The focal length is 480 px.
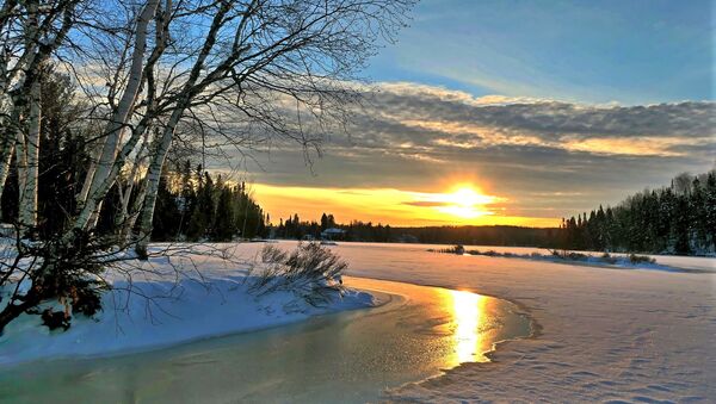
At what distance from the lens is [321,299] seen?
487 inches

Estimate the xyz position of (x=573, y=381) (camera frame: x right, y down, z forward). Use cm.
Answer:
(263, 220, 593)

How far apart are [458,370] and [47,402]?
4897mm

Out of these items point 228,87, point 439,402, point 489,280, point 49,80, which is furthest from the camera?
point 489,280

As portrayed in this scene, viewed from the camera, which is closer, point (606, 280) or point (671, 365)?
point (671, 365)

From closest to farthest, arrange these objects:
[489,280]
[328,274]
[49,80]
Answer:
[49,80]
[328,274]
[489,280]

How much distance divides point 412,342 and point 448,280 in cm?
1208

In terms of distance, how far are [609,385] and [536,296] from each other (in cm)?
942

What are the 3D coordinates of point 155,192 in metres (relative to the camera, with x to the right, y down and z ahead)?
(-4.45, -0.21, 10.66)

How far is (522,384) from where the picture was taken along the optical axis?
5855mm

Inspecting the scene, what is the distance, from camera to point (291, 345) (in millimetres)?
8188

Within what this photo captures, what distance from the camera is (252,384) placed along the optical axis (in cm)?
588

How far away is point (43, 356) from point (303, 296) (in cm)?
605

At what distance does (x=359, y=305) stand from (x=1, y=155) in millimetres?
8695

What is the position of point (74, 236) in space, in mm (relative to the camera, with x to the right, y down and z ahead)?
(-2792, 341, 4773)

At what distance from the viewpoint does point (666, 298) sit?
14570 millimetres

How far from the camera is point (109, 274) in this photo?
8.62 metres

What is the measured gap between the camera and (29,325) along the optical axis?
698cm

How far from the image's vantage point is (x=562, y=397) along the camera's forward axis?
536cm

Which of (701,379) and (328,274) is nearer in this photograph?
(701,379)

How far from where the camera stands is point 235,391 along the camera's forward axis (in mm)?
5590

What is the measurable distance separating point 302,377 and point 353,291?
7721 millimetres

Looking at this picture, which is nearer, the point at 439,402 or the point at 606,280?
the point at 439,402
